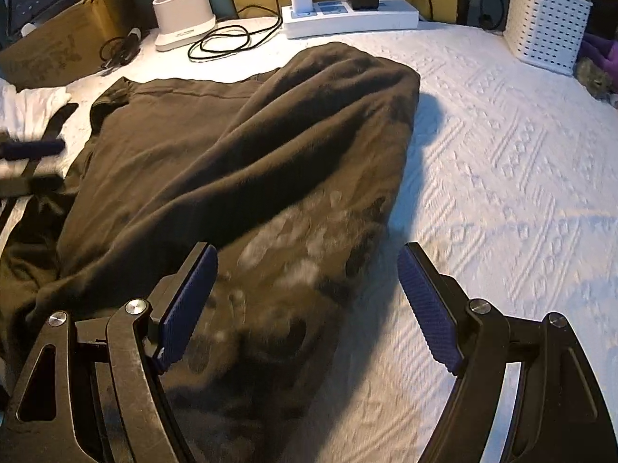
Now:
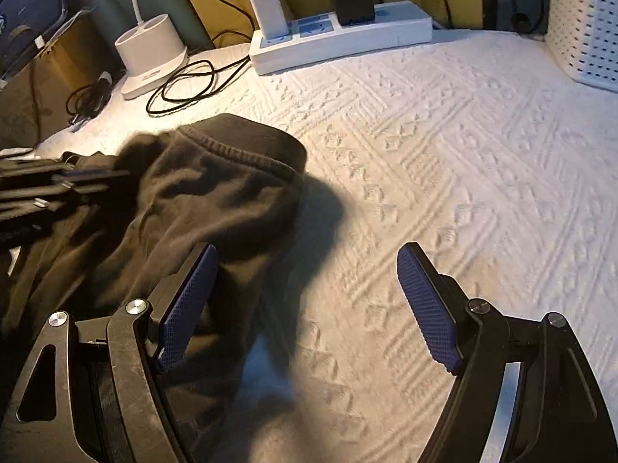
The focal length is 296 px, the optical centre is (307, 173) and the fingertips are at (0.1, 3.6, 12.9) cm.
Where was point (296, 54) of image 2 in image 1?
[318, 26]
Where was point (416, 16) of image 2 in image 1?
[408, 9]
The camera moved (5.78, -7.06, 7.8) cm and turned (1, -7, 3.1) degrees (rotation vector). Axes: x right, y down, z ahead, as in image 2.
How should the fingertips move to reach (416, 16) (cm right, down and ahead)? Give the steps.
In image 1: (408, 9)
Lens distortion: too large to triangulate
Estimated depth ≈ 24.9 cm
Right of the camera ≈ 10.8 cm
Down from the camera ≈ -15.6 cm
Offset = (right, down, depth) − fingertips = (10.8, -15.6, 24.9) − (0.1, 3.6, 12.9) = (10.7, -19.2, 12.0) cm
Between the fingers? no
